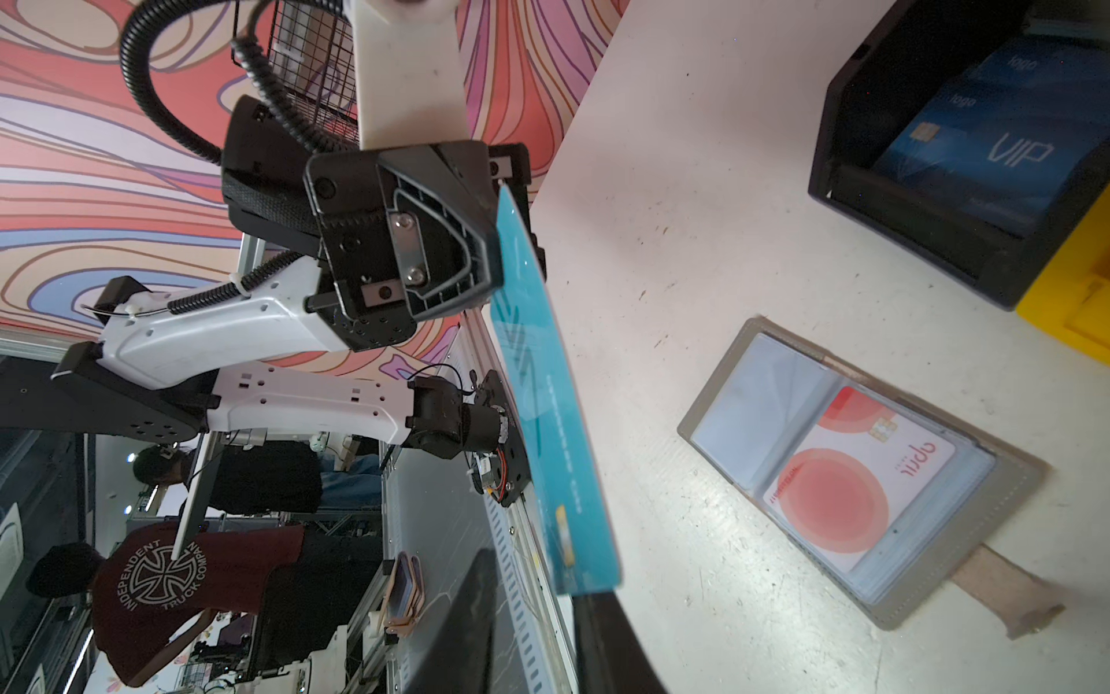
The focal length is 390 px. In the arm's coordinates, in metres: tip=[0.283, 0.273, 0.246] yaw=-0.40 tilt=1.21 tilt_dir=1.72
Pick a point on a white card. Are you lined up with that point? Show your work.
White card: pixel (870, 480)
Going straight down, the gripper lands at: (859, 555)
Error right in the image ≈ 0.017 m
Error up in the image ≈ 0.034 m
Image right, in the arm's axes = (cos(yaw), sin(yaw)) = (cos(-0.40), sin(-0.40)) = (0.921, -0.389)
Image up, in the arm's axes = (-sin(yaw), cos(yaw)) = (0.389, 0.921)
Move = error right × image right + error up × image up = 0.017 × (0.921, -0.389) + 0.034 × (0.389, 0.921) = (0.029, 0.025) m
Goal = tip + move = (0.283, 0.273) + (0.029, 0.025) = (0.312, 0.298) m
Length of the move = √(0.029² + 0.025²) = 0.038 m
Lined up (within 0.02 m)? 0.038 ≥ 0.02, so no
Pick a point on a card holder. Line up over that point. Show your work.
Card holder: pixel (750, 397)
Going straight down, the gripper lands at: (859, 555)
Error right in the image ≈ -0.035 m
Error up in the image ≈ 0.095 m
Image right, in the arm's axes = (cos(yaw), sin(yaw)) = (cos(-0.40), sin(-0.40)) = (0.921, -0.389)
Image up, in the arm's axes = (-sin(yaw), cos(yaw)) = (0.389, 0.921)
Move = error right × image right + error up × image up = -0.035 × (0.921, -0.389) + 0.095 × (0.389, 0.921) = (0.005, 0.101) m
Goal = tip + move = (0.283, 0.273) + (0.005, 0.101) = (0.288, 0.374) m
Length of the move = √(0.005² + 0.101²) = 0.101 m
Lined up to begin with (within 0.02 m)? 0.101 ≥ 0.02, so no
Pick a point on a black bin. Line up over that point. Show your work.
Black bin: pixel (912, 229)
Going straight down, the gripper lands at: (859, 555)
Error right in the image ≈ 0.079 m
Error up in the image ≈ 0.144 m
Image right, in the arm's axes = (cos(yaw), sin(yaw)) = (cos(-0.40), sin(-0.40)) = (0.921, -0.389)
Image up, in the arm's axes = (-sin(yaw), cos(yaw)) = (0.389, 0.921)
Move = error right × image right + error up × image up = 0.079 × (0.921, -0.389) + 0.144 × (0.389, 0.921) = (0.129, 0.102) m
Goal = tip + move = (0.283, 0.273) + (0.129, 0.102) = (0.412, 0.375) m
Length of the move = √(0.129² + 0.102²) = 0.164 m
Lined up to begin with (within 0.02 m)? 0.164 ≥ 0.02, so no
